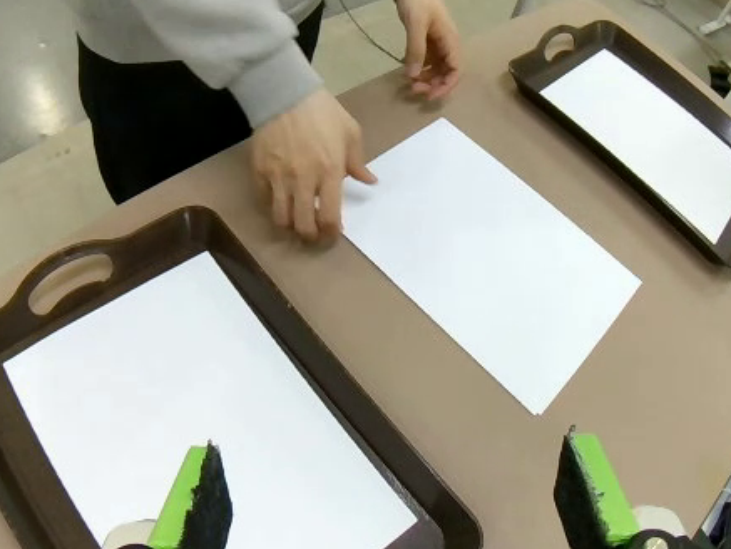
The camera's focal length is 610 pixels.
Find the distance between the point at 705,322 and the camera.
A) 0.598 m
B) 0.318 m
A
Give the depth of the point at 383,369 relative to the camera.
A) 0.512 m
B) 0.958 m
A
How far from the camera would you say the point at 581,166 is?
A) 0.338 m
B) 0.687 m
B
